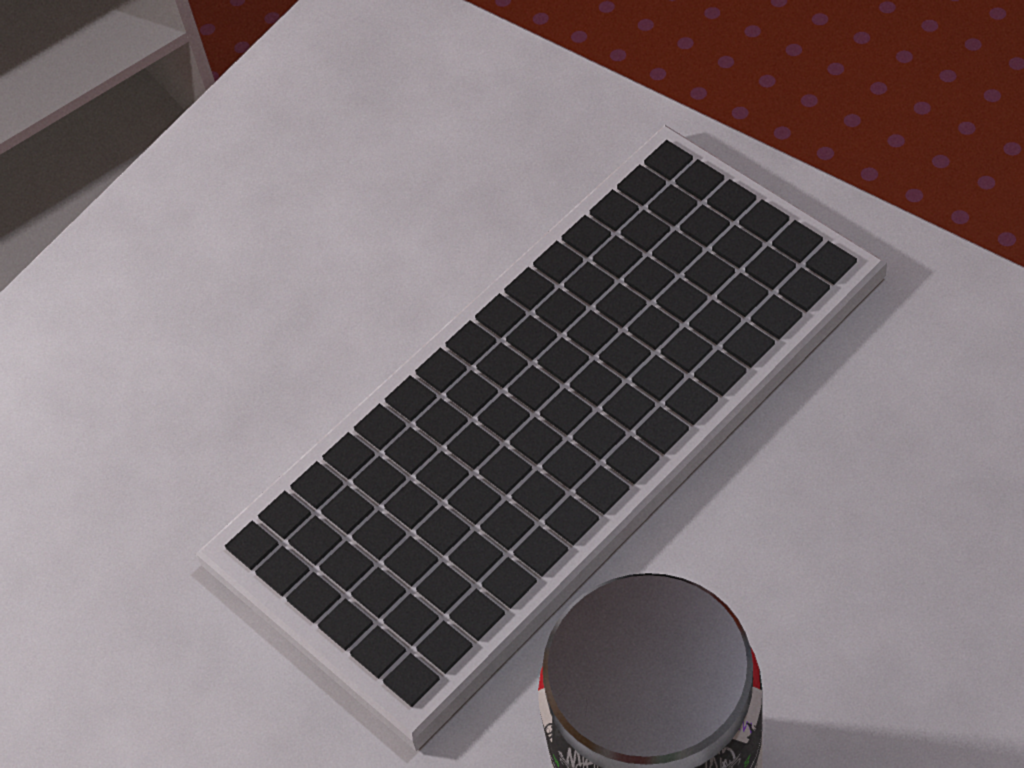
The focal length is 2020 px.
Prompt: For my depth test, please say which of the jar near (650,680) and the keyboard near (538,430) is the farther object.
A) the keyboard
B) the jar
Response: A

Prompt: How far are the jar near (650,680) and the keyboard near (538,430) from each other?
A) 49 millimeters
B) 202 millimeters
C) 408 millimeters
D) 100 millimeters
Response: B

Prompt: Depth of the point at (668,485) from the viewer?
A) 844 millimeters
B) 179 millimeters
C) 389 millimeters
Response: A

Prompt: Find the distance between the point at (553,315) and the camera.
A) 4127 millimeters
B) 414 millimeters
C) 890 millimeters
D) 1917 millimeters
Response: C

